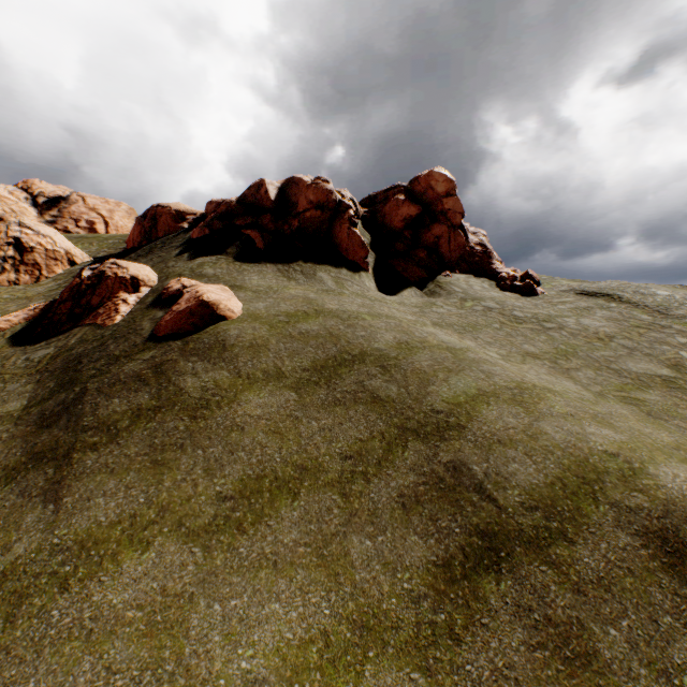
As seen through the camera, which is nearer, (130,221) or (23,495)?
(23,495)

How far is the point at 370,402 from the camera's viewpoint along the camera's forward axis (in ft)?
34.3

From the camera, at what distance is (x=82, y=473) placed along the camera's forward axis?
7938mm

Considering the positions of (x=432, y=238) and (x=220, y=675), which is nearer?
(x=220, y=675)

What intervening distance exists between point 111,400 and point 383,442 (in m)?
7.89

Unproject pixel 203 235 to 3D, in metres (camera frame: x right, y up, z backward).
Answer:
(-8.74, 6.73, -21.42)

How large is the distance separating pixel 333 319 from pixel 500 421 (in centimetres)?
734

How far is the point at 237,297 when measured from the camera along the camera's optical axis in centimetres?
1489

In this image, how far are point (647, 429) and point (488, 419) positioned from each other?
18.6 feet

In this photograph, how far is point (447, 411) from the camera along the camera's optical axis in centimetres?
1001

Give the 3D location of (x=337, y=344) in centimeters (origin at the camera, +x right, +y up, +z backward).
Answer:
(-22, -2, -1259)

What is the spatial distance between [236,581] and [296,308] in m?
10.1

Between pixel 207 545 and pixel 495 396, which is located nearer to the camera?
pixel 207 545

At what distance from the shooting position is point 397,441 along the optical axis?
926 centimetres

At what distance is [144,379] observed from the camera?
10.5 m

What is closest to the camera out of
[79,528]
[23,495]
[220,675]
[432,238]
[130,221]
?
[220,675]

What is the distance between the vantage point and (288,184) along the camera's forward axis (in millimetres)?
22578

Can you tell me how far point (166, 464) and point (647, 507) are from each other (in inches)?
424

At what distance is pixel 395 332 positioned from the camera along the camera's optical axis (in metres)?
13.9

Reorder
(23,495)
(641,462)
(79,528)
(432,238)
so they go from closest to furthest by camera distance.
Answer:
(79,528) < (23,495) < (641,462) < (432,238)

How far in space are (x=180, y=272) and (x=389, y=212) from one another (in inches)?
671

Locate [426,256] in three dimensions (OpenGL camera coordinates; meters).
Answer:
(6.32, 6.65, -26.11)

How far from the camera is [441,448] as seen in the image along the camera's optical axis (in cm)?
898
